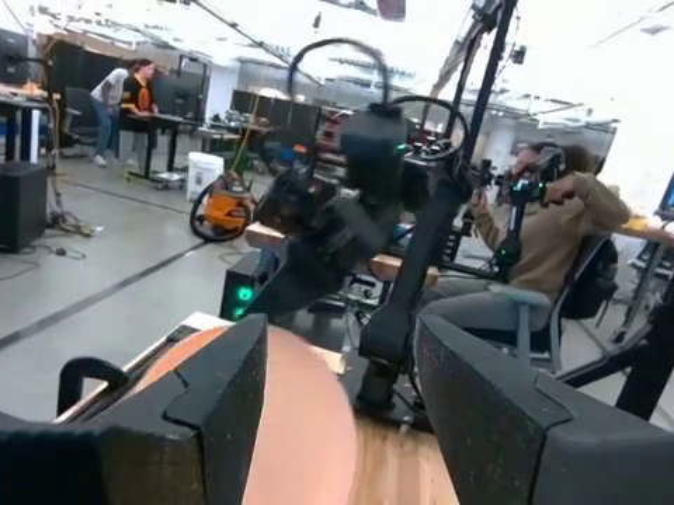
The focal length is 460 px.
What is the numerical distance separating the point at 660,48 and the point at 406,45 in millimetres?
2360

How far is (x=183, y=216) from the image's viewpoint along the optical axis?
4.972 m

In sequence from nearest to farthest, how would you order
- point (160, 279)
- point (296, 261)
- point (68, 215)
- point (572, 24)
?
point (296, 261)
point (160, 279)
point (68, 215)
point (572, 24)

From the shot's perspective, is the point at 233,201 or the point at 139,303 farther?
the point at 233,201

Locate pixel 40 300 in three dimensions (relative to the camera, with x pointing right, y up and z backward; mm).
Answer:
(-1770, -288, -2573)

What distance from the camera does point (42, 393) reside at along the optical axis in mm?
1862

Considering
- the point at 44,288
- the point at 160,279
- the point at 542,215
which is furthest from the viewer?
the point at 160,279

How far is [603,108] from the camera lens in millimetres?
4676

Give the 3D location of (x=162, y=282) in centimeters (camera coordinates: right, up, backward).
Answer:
(-126.9, -21.8, -320.8)

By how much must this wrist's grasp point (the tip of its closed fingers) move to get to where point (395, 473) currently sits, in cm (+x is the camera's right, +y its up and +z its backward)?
(7.8, -29.0, -53.0)

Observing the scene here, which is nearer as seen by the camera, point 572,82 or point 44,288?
point 44,288

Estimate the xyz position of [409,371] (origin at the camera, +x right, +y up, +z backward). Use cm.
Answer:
(11.8, -19.7, -76.4)

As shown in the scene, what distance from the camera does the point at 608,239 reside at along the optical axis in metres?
2.100

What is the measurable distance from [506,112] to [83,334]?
4.567 meters

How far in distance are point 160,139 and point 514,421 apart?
251.53 inches

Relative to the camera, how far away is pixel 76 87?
524.5cm

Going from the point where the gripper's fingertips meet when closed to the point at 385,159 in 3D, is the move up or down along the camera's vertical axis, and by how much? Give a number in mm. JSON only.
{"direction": "up", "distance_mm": 104}

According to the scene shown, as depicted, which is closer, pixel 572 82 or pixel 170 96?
pixel 572 82

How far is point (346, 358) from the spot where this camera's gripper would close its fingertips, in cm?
79.7

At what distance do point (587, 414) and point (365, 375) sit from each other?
2.383 ft

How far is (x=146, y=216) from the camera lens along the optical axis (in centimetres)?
465.9

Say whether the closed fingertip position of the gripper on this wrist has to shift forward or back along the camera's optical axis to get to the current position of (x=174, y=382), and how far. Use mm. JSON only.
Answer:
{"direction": "back", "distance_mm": 42}

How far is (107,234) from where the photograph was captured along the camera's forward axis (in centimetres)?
389.2

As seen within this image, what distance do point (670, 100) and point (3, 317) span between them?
218.97 inches

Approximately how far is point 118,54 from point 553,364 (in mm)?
5505

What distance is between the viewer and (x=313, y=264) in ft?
1.278

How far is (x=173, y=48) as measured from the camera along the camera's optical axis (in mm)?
5345
